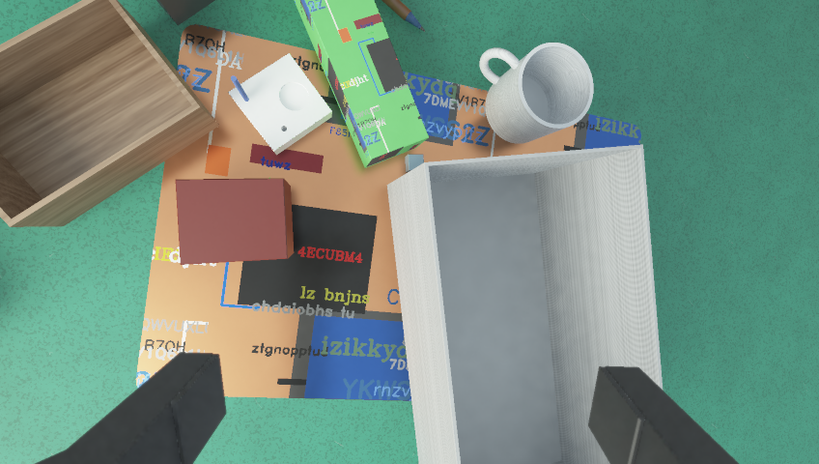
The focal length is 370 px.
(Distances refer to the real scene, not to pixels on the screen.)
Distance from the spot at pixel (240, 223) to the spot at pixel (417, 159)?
About 20.3 cm.
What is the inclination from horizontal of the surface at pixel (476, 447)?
About 0 degrees.
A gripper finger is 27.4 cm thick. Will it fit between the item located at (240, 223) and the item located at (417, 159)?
No.
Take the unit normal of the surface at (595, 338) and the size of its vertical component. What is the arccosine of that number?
About 90 degrees.
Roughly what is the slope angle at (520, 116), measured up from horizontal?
About 90 degrees.
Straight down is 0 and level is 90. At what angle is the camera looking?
About 13 degrees.
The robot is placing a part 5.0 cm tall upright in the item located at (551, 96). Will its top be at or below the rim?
Yes.
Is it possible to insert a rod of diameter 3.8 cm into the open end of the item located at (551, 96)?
Yes.
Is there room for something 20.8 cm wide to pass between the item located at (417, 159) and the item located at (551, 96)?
No.
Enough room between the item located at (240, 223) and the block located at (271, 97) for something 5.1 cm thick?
No.
